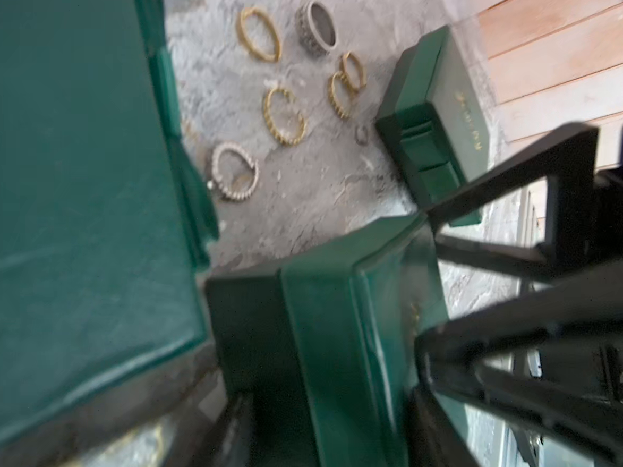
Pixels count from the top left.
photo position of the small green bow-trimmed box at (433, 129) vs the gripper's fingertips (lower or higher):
Higher.
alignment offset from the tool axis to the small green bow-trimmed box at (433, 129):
Right by 5 cm / up by 4 cm.
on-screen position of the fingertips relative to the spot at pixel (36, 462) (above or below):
Above.
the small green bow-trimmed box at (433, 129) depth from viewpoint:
18 cm.
